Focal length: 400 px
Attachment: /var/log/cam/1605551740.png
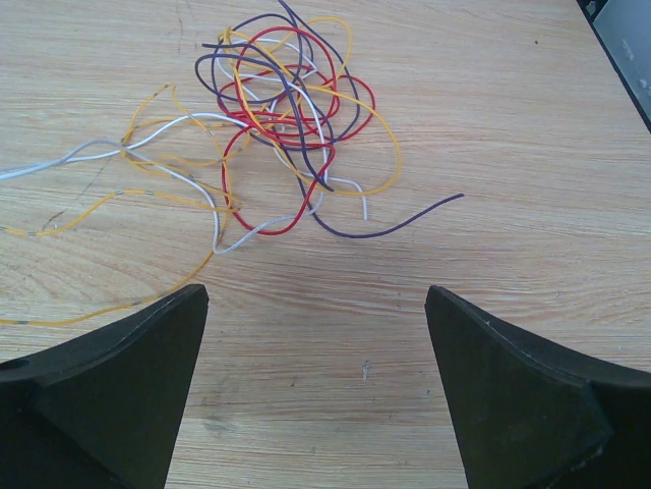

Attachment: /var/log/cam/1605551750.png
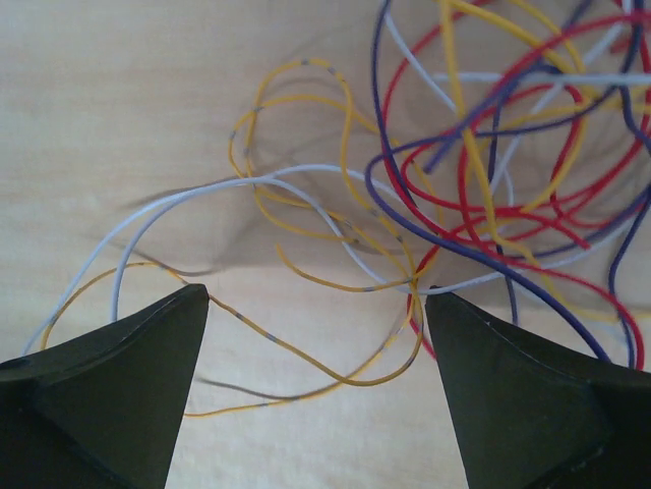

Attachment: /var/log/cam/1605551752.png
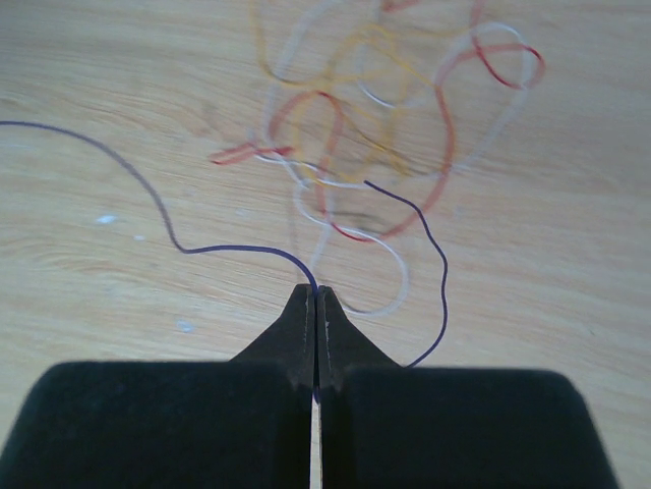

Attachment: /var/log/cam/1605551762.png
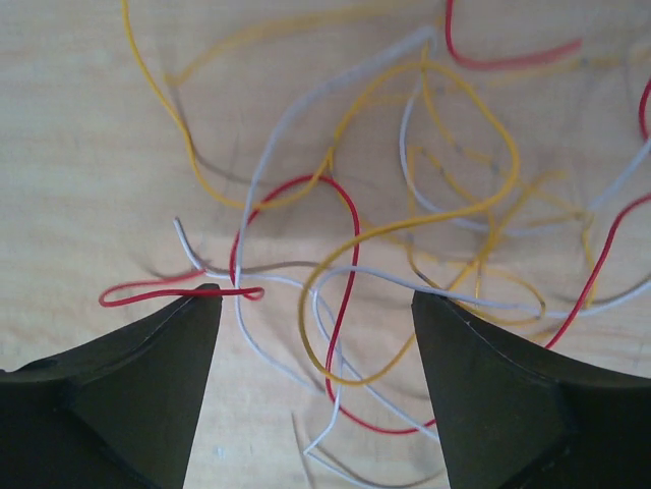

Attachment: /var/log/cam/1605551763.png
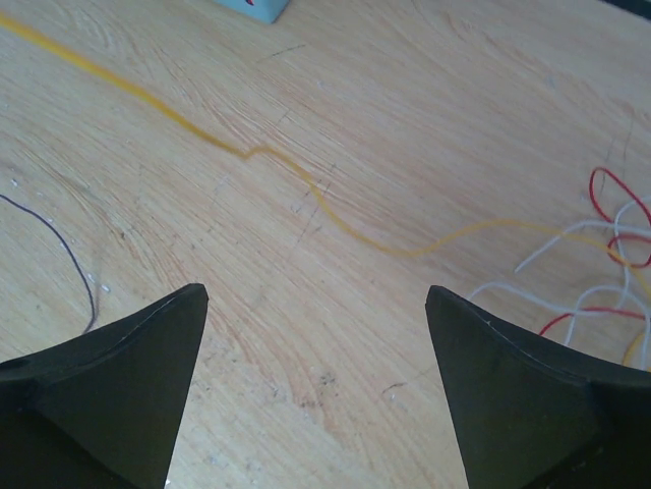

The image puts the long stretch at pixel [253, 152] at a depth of 31 cm.
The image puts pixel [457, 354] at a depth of 12 cm.
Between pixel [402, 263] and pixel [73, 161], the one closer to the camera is pixel [402, 263].
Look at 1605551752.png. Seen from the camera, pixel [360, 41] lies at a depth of 32 cm.
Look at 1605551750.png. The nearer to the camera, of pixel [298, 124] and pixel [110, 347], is pixel [110, 347].
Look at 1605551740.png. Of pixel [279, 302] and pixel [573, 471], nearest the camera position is pixel [573, 471].
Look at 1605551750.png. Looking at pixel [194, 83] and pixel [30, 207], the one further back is pixel [30, 207].
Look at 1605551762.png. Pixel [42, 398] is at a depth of 5 cm.
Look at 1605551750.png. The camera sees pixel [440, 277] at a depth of 15 cm.
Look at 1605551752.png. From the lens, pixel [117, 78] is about 35 cm away.
